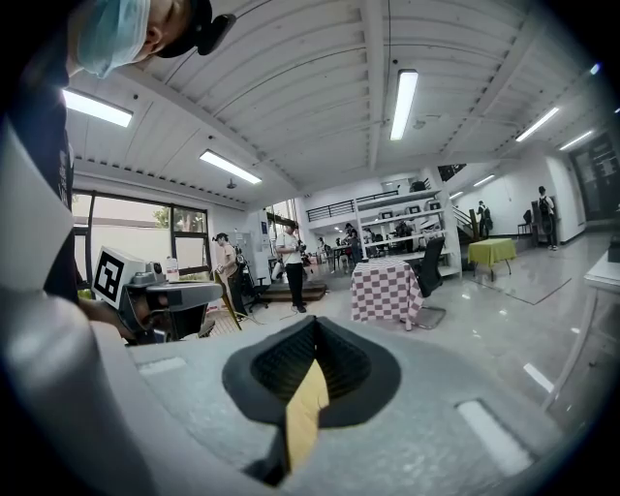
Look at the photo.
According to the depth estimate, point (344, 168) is 3.4 m from the camera.
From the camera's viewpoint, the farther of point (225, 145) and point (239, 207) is point (239, 207).
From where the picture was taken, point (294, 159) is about 2.8 m away.
